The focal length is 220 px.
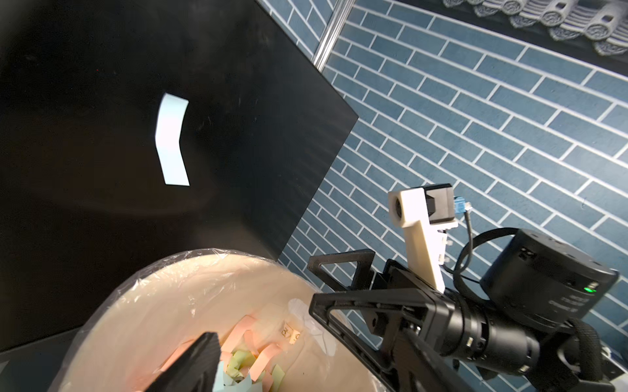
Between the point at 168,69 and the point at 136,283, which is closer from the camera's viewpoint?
the point at 168,69

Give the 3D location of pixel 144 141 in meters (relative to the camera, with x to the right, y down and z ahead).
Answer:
(-0.135, -0.054, 0.182)

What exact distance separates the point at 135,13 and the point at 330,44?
672 mm

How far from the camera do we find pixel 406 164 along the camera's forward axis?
2.010 feet

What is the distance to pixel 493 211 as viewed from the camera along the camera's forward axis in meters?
0.528

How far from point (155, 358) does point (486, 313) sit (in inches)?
13.41

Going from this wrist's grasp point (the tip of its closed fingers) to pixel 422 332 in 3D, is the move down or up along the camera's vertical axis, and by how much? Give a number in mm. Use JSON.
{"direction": "down", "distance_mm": 29}

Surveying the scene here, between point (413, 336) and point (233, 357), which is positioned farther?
point (233, 357)

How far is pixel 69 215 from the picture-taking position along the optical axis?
17.5 centimetres

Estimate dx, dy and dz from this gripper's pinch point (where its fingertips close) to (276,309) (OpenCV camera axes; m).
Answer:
(-0.043, 0.082, 0.219)

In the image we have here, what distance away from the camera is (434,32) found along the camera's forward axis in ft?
1.815

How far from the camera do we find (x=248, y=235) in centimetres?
37.4

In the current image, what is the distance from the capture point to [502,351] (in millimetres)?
175

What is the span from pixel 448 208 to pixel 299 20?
2.058ft

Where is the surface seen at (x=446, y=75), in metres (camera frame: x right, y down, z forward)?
(0.349, -0.315, 0.548)

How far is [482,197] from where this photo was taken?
53.5cm

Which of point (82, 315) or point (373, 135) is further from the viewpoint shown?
point (373, 135)

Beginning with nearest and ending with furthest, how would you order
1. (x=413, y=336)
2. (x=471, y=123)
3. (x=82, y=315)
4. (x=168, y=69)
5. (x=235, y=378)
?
(x=413, y=336) < (x=168, y=69) < (x=82, y=315) < (x=235, y=378) < (x=471, y=123)

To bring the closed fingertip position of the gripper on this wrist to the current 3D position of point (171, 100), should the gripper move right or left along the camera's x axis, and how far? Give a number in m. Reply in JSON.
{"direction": "left", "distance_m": 0.110}

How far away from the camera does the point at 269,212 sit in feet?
1.246

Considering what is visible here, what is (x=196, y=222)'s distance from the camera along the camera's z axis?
10.85 inches

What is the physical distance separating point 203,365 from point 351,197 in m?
0.651

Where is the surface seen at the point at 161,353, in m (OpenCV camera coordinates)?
(-0.169, 0.155, 0.255)

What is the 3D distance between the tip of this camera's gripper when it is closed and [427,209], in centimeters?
14.3

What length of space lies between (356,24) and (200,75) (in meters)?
0.660

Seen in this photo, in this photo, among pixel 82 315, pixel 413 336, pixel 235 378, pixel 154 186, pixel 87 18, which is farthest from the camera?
pixel 235 378

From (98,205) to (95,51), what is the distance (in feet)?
0.365
